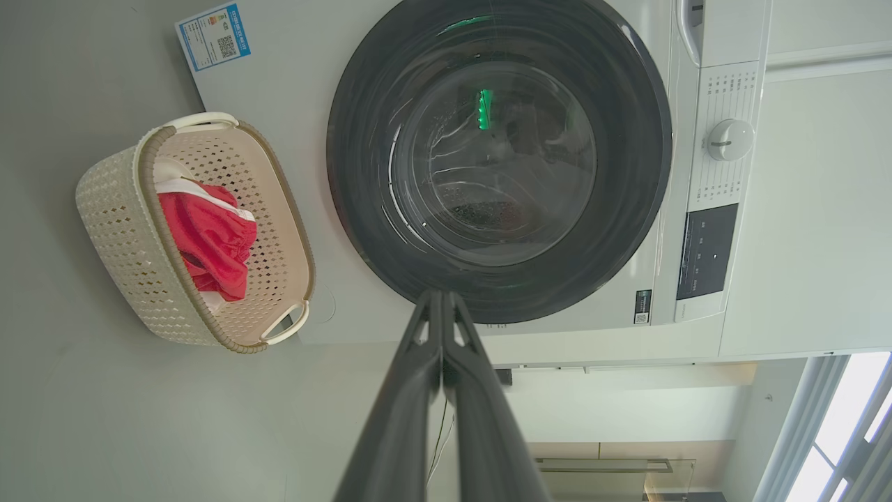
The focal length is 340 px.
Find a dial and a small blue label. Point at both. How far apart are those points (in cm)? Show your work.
Dial: at (732, 137), depth: about 45.2 cm
Small blue label: at (214, 39), depth: about 45.1 cm
Offset across the image: about 73.1 cm
Depth offset = 45.2 - 45.1 = 0.1 cm
Distance = sqrt(offset across the image^2 + depth offset^2) = sqrt(73.1^2 + 0.1^2) = 73.1 cm
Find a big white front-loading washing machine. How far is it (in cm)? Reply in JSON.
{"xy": [509, 137], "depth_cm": 48.4}
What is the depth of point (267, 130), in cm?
49.0
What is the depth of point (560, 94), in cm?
43.6
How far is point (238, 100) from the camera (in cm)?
47.5
